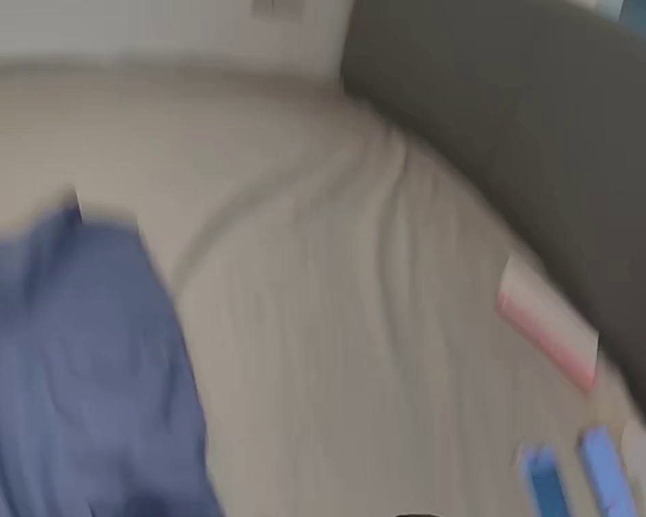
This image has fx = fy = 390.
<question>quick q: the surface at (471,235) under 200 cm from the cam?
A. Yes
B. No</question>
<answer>A. Yes</answer>
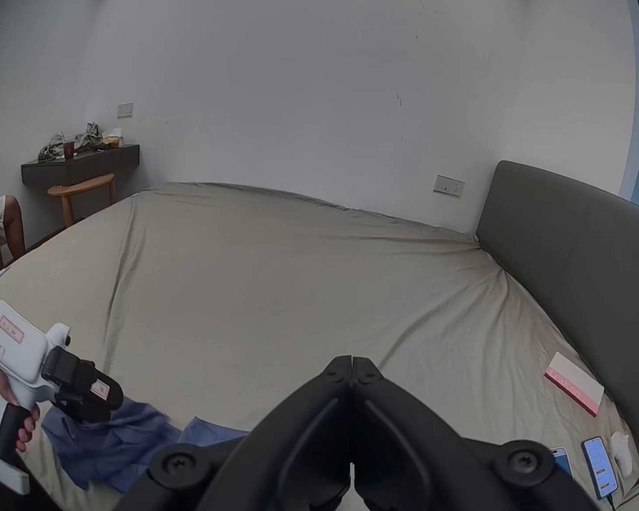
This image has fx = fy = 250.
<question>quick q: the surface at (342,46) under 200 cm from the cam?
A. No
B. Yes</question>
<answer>B. Yes</answer>
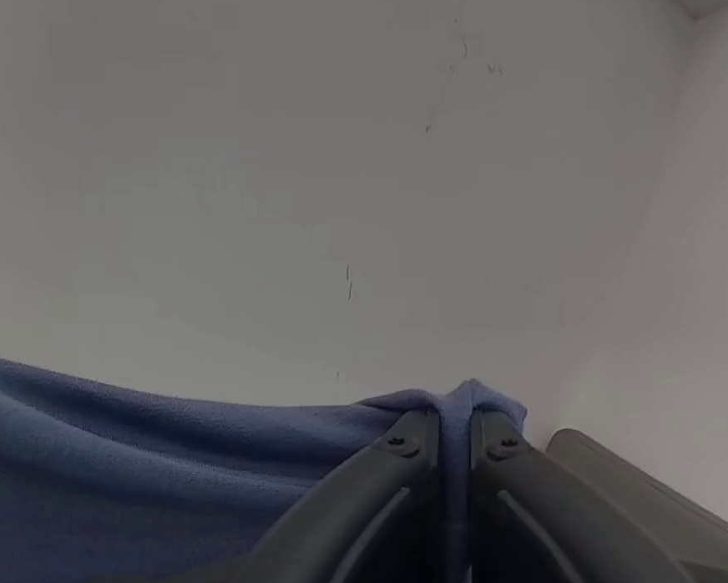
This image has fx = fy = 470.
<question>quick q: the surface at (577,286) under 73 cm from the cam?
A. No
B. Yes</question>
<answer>A. No</answer>
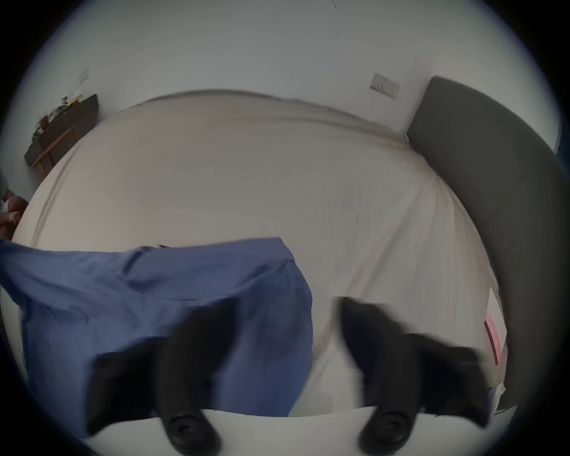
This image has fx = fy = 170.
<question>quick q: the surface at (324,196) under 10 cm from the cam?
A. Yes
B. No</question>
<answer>B. No</answer>
